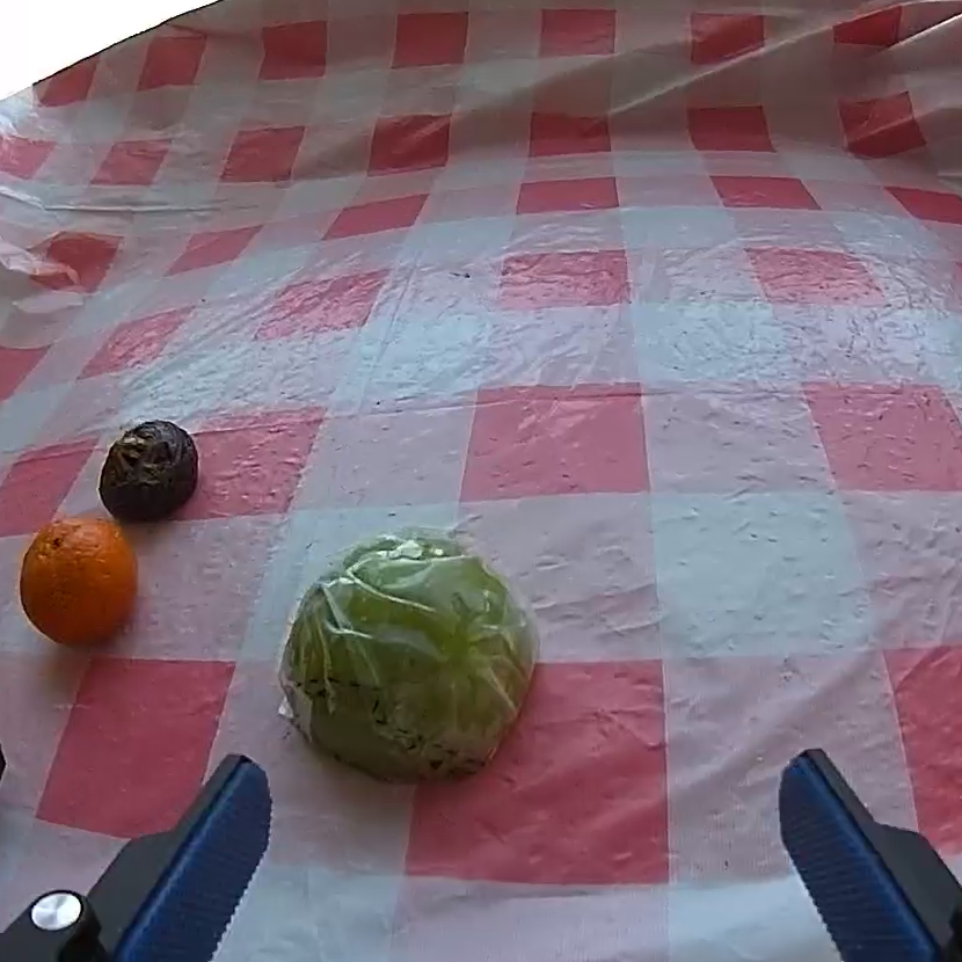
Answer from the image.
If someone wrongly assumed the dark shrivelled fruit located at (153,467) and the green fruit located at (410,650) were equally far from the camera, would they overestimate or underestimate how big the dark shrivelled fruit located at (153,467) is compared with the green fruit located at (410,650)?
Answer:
underestimate
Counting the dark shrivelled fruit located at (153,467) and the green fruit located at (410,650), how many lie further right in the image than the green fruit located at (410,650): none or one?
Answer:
none
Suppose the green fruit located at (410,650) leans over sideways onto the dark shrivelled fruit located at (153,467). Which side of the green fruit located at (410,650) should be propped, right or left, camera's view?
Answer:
left
